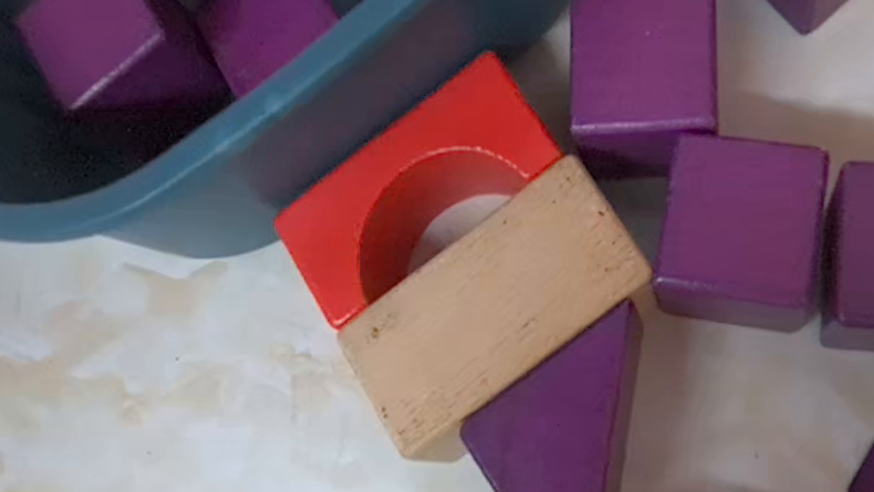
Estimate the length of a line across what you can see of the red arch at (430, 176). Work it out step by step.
True size ≈ 5.6 cm
Opposite edges: (303, 275), (526, 103)
Size in pixels = √((526 − 303)² + (275 − 103)²) = 282 px
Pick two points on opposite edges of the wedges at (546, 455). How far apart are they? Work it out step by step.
True size ≈ 3.0 cm
Opposite edges: (463, 443), (621, 466)
Size in pixels = √((621 − 463)² + (466 − 443)²) = 160 px
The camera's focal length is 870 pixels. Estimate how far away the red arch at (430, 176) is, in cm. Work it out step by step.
Distance from the camera = focal length × true size / size in pixels = 870 × 5.6 / 282 = 17.3 cm
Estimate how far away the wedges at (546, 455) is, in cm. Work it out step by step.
Distance from the camera = focal length × true size / size in pixels = 870 × 3.0 / 160 = 16.3 cm
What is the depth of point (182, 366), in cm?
21.3
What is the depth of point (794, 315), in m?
0.166
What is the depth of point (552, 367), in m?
0.168
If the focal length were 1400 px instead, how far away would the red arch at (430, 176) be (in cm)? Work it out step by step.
Distance from the camera = focal length × true size / size in pixels = 1400 × 5.6 / 282 = 27.8 cm
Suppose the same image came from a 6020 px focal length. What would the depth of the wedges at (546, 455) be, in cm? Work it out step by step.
Distance from the camera = focal length × true size / size in pixels = 6020 × 3.0 / 160 = 112.9 cm
